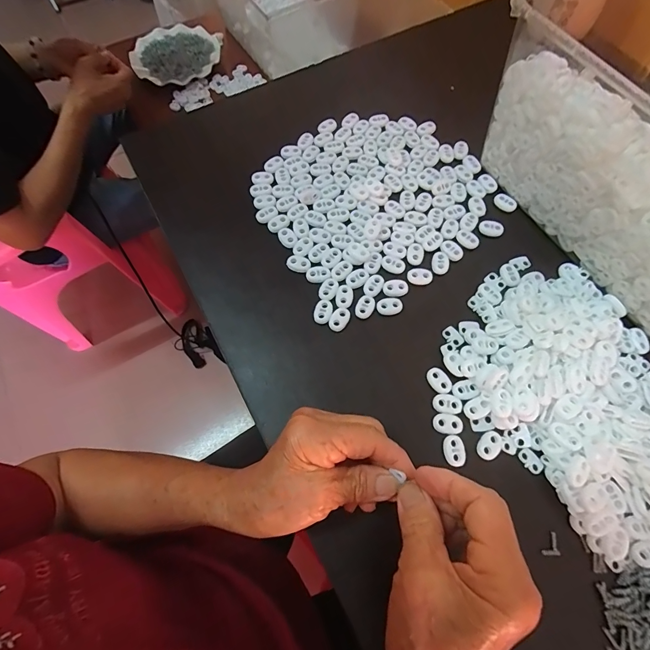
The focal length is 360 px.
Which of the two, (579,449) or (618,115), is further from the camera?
(618,115)

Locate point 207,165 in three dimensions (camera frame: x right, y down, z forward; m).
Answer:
(-0.122, -0.166, 0.372)

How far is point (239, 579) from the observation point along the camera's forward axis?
12.43 inches

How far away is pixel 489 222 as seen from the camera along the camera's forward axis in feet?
1.147

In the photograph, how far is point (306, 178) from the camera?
375mm

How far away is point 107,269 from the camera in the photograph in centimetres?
115.1

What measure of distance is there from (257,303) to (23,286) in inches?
33.25

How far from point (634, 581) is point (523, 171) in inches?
12.98

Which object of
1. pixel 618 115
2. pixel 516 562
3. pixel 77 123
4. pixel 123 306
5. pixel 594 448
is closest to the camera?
pixel 516 562

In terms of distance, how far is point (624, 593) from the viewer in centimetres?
24.3

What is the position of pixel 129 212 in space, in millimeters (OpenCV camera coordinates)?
(-449, -259, 827)

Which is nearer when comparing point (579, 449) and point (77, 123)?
point (579, 449)

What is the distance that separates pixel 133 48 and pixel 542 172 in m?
0.915

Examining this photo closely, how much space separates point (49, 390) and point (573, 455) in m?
1.886

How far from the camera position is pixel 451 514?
222 mm

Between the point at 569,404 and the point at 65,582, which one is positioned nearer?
the point at 65,582

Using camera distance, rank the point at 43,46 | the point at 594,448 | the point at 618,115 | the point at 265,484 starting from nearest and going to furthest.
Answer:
the point at 265,484
the point at 594,448
the point at 618,115
the point at 43,46

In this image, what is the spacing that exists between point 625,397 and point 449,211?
214mm

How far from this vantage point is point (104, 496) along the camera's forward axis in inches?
10.72

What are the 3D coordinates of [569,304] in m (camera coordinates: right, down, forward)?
(0.205, -0.018, 0.302)

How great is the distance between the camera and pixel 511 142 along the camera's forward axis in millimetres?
328

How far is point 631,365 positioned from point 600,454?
9.7cm

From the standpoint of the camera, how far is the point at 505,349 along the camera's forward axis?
0.296 m
